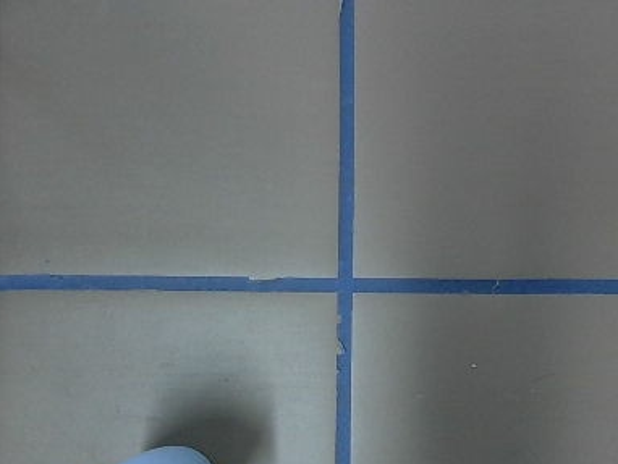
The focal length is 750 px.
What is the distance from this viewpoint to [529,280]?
0.431 meters

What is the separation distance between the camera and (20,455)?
0.465 metres

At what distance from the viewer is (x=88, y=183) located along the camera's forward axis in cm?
46.5

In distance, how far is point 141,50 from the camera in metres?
0.460

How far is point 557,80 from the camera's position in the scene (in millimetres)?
427

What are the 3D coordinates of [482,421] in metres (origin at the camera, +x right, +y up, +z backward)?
(0.103, -0.112, -0.431)

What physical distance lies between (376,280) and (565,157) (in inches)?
5.22

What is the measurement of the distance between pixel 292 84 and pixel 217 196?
79 millimetres

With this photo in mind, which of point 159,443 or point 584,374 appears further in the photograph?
point 159,443

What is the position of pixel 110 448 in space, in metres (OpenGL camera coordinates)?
(-0.119, -0.131, -0.462)

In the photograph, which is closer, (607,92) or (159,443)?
(607,92)

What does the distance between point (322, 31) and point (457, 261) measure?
155 millimetres

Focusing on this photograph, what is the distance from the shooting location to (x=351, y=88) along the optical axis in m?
0.443

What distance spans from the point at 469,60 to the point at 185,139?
0.570ft

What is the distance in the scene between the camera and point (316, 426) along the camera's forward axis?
1.462 ft

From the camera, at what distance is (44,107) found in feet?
1.538

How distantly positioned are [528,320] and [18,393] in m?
0.306

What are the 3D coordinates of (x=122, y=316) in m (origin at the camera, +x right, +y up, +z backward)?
(-0.111, -0.051, -0.460)

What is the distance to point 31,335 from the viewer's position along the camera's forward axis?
1.525 feet

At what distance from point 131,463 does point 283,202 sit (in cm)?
17.2
